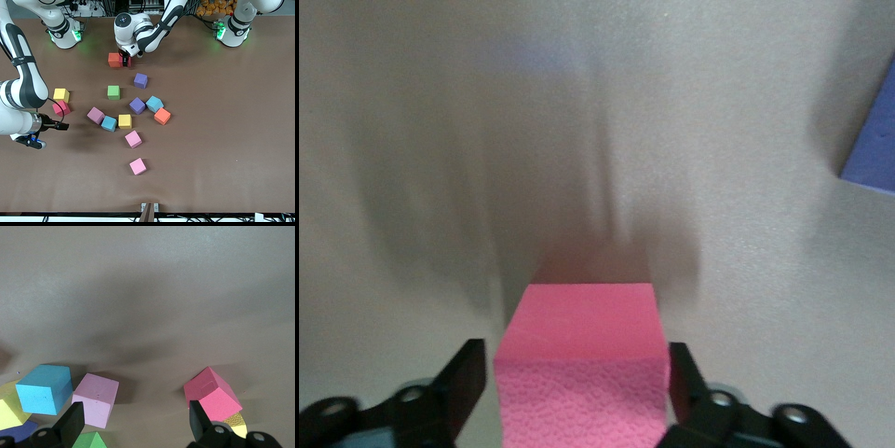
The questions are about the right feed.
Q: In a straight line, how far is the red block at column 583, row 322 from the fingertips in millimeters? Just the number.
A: 41
